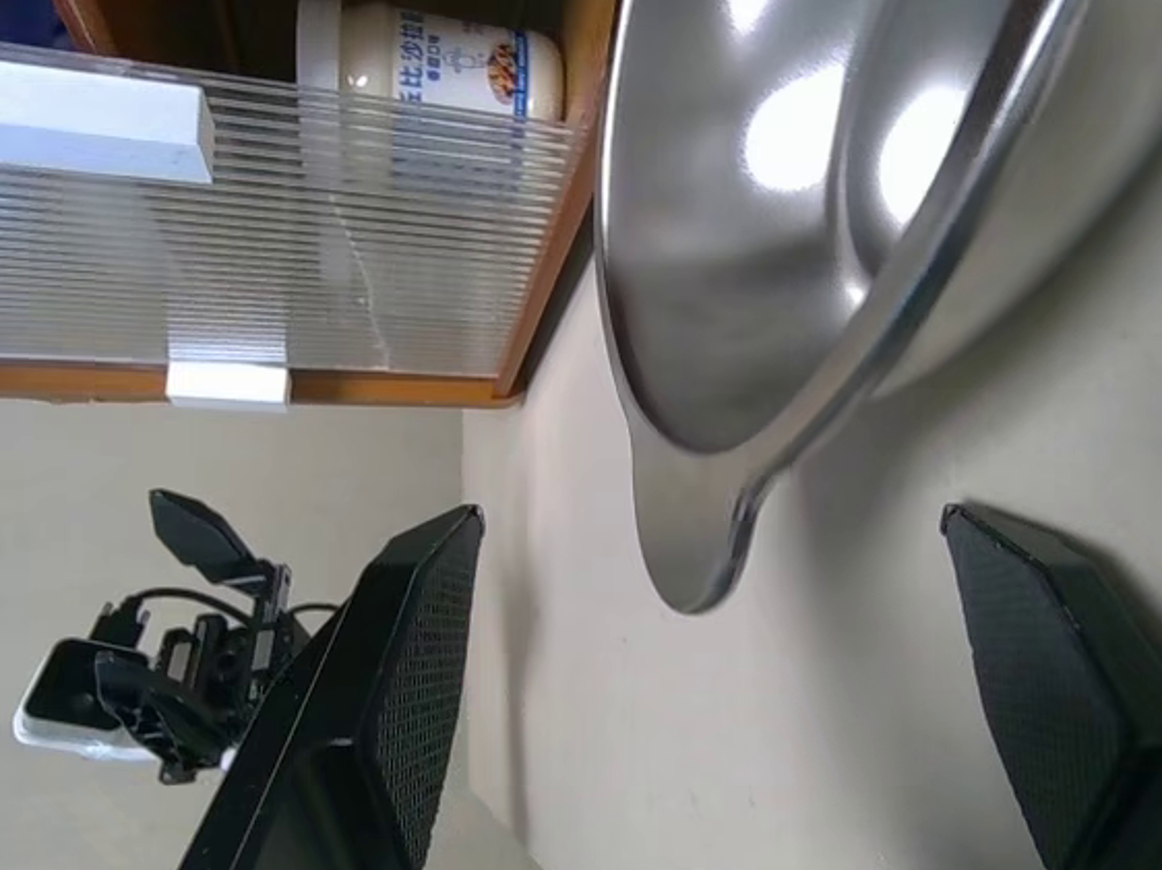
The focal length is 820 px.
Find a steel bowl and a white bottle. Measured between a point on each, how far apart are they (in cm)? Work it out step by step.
Steel bowl: at (844, 176), depth ~ 15.9 cm
White bottle: at (383, 52), depth ~ 27.6 cm
Offset across the image ~ 15.6 cm
Depth offset = 27.6 - 15.9 = 11.7 cm
Straight-line distance = sqrt(offset across the image**2 + depth offset**2) = sqrt(15.6**2 + 11.7**2) = 19.5 cm
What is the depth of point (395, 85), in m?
0.277
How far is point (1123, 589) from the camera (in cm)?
9.5
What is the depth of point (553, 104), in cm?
29.4
